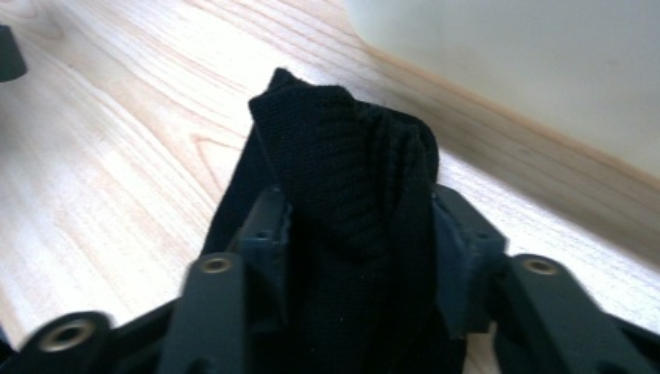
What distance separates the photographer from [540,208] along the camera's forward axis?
10.5 cm

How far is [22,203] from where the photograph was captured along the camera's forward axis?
0.180 metres

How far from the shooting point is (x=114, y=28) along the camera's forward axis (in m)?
0.199

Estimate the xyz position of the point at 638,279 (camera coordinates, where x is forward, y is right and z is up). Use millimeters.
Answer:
(93, 85, -26)

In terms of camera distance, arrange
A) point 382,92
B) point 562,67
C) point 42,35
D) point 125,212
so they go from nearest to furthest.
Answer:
point 562,67 → point 382,92 → point 125,212 → point 42,35

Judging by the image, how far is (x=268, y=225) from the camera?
0.076m

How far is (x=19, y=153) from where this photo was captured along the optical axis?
0.193 meters

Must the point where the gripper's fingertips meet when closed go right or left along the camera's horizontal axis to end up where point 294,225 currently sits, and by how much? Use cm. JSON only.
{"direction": "left", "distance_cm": 1.8}

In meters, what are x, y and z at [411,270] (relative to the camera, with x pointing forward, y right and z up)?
(0.086, 0.021, -0.021)

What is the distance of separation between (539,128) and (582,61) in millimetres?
42

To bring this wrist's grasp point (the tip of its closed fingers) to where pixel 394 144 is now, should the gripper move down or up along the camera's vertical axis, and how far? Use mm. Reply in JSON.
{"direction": "up", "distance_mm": 18}

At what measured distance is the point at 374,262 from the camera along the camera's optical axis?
0.274 feet

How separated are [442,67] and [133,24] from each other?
0.181m

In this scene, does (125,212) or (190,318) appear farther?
(125,212)

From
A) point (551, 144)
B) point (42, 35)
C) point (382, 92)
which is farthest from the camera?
point (42, 35)

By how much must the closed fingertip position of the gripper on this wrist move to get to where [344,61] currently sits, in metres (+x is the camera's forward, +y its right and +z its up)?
(0.030, -0.002, 0.059)

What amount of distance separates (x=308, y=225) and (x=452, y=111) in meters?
0.071

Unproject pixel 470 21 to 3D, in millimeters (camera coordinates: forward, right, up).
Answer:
(83, 35, 41)

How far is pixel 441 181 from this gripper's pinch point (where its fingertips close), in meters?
0.030

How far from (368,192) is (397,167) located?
0.012 metres

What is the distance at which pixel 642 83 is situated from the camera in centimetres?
6.8

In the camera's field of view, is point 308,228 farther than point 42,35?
No

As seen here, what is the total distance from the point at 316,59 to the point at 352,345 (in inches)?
4.49

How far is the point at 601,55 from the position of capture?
0.223ft

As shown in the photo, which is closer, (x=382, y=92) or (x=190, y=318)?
(x=190, y=318)

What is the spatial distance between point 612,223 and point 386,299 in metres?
0.072

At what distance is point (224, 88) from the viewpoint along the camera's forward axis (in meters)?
0.159
